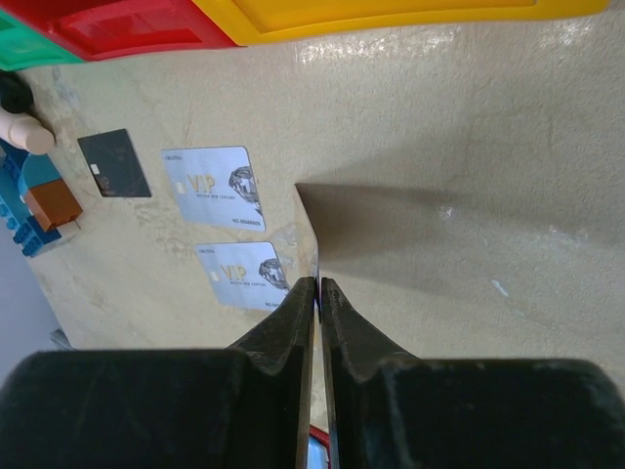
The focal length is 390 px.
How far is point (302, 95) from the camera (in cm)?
18.1
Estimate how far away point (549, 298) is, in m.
0.16
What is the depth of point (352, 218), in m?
0.20
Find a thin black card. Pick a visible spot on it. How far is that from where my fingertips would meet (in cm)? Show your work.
Where the fingertips would meet: at (316, 286), depth ≈ 14.9 cm
Thin black card: at (109, 153), depth ≈ 30.5 cm
Forward = object depth − fingertip depth = 30.5 − 14.9 = 15.6 cm
Right of the fingertips ≈ -16.7 cm
Down from the fingertips ≈ -8.7 cm
Straight-line distance = √(forward² + right² + down²) = √(15.6² + (-16.7)² + (-8.7)²) = 24.5 cm
